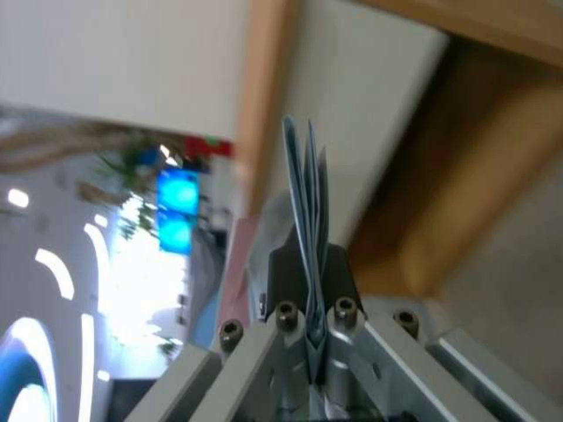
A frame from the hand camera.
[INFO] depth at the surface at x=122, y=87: 65.2cm.
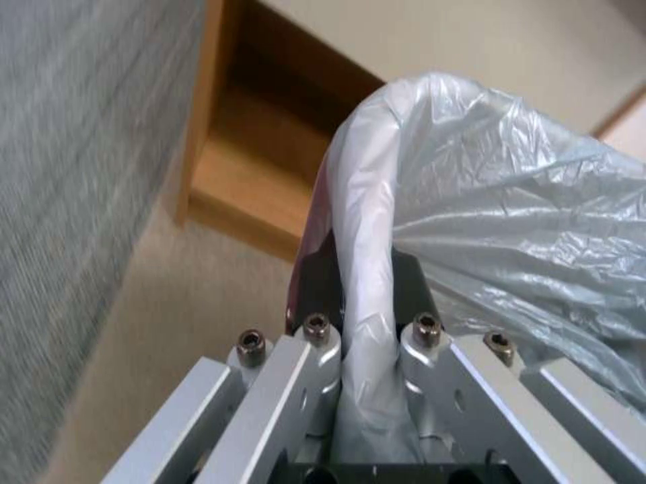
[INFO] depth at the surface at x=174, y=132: 52.9cm.
